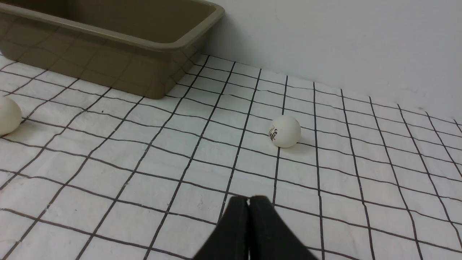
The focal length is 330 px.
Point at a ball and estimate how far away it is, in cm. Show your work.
Position in the image: (284, 134)
Opposite edges: (270, 138), (299, 124)
Span in the image = sqrt((299 - 270)^2 + (138 - 124)^2) = 32 px
Real span ≈ 4.0 cm
Depth = focal length * real span / span in the image = 330 * 4.0 / 32 = 41.2 cm
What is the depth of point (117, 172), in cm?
32.3
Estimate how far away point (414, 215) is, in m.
0.348
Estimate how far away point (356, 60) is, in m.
0.541
